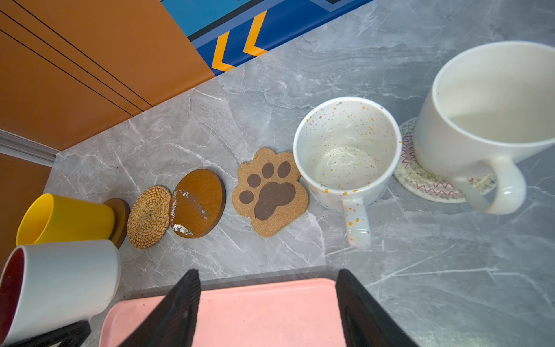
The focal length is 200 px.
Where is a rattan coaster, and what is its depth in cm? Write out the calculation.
Location: (149, 218)
Opposite edges: (146, 247), (150, 187)
Size in pixels = √((150 - 146)² + (247 - 187)²) = 60 px
Physical size ≈ 10.6 cm
Distance from the camera = focal length · physical size / size in pixels = 200 · 10.6 / 60 = 35.3 cm
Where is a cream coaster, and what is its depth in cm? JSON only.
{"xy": [426, 184], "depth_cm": 22.0}
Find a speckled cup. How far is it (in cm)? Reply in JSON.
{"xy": [347, 136], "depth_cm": 23.8}
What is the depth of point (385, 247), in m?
0.22
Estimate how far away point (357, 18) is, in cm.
35.0
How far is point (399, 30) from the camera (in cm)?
30.9
